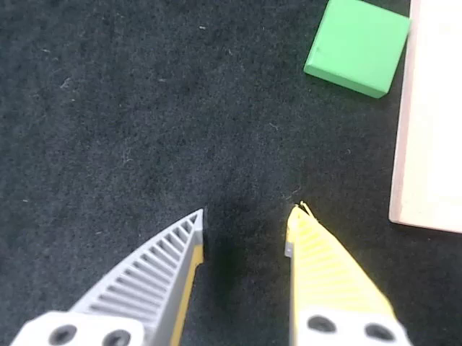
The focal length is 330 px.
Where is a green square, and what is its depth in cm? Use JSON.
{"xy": [357, 47], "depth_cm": 13.5}
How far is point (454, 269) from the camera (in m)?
0.13
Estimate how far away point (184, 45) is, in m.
0.14
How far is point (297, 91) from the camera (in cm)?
14.1
